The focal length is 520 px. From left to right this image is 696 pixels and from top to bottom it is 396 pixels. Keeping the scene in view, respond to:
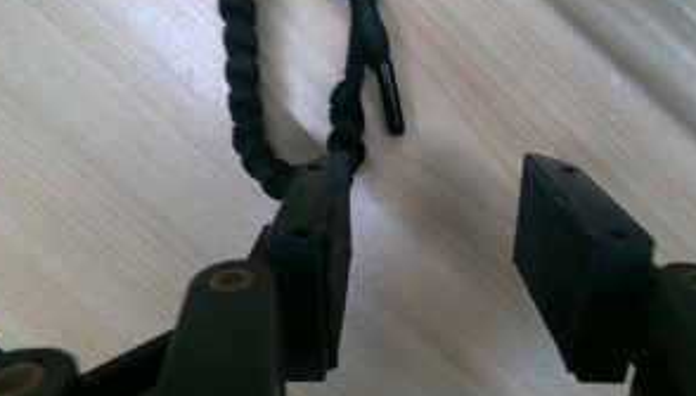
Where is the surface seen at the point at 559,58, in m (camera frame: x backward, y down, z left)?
(-0.114, -0.032, -0.049)

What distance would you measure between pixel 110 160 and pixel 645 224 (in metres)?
0.139

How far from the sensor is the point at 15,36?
0.140m

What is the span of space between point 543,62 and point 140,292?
12.4cm

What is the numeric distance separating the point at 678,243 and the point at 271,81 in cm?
10.7

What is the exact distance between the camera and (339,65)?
12.4 cm

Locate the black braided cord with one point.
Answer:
[247,60]

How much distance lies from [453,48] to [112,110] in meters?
0.090

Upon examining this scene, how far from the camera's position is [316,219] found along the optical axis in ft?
0.252

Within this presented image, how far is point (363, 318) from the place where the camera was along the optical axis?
140 millimetres

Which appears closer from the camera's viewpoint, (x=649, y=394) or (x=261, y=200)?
(x=649, y=394)

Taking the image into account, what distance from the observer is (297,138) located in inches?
5.17

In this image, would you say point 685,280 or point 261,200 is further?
point 261,200

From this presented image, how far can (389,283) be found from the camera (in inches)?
5.36

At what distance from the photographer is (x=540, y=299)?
0.088 metres

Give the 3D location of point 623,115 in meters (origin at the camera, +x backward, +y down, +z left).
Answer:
(-0.114, -0.019, -0.064)

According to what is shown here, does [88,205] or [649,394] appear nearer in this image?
[649,394]

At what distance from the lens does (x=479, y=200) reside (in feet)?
0.413
